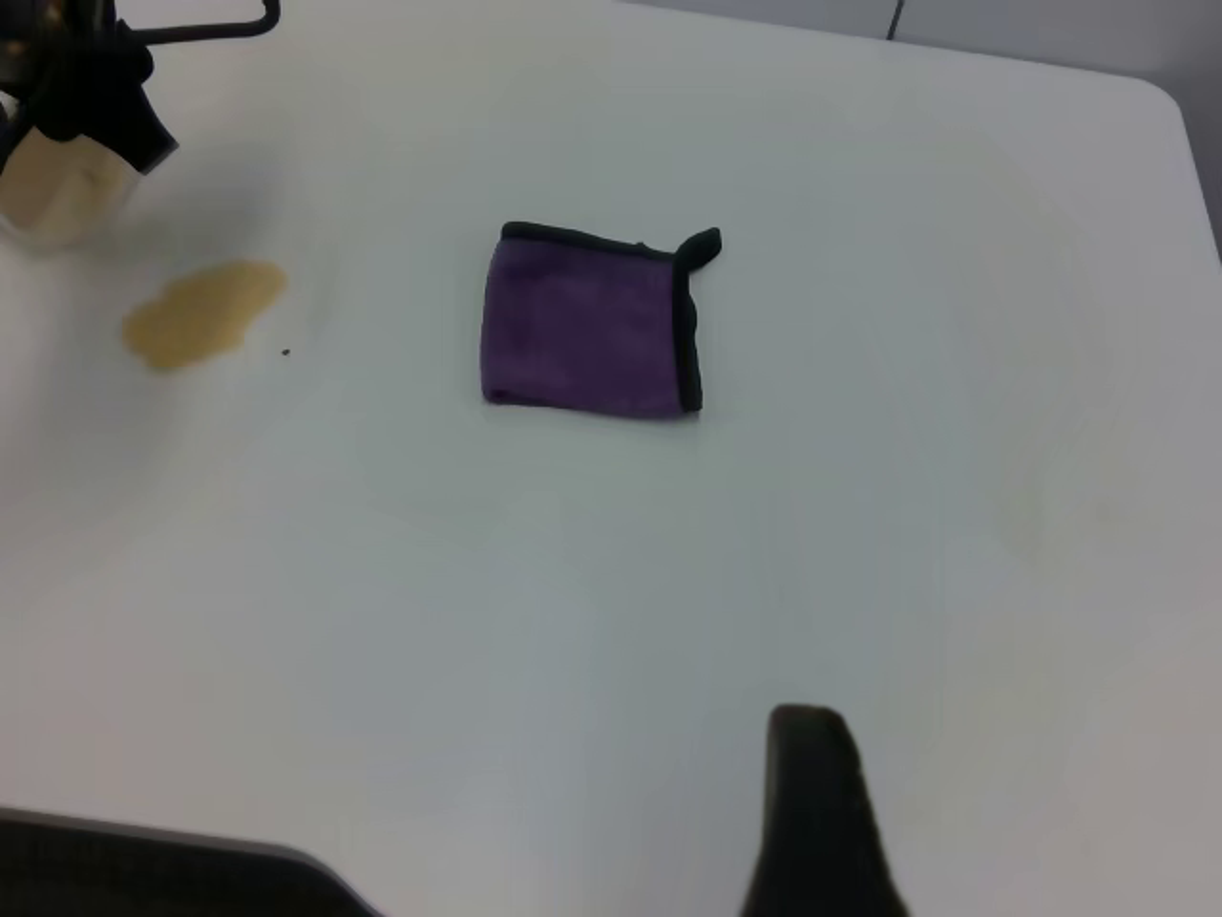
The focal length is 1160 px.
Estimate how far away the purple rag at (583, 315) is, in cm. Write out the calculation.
Actual size ≈ 11.2 cm
Opposite edges: (483, 307), (696, 325)
Apparent size = sqrt((696 - 483)^2 + (325 - 307)^2) = 214 px
Distance = focal length * actual size / apparent size = 1160 * 11.2 / 214 = 60.7 cm
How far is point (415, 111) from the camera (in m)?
0.703
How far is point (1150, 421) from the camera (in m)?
0.616
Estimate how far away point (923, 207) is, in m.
0.693
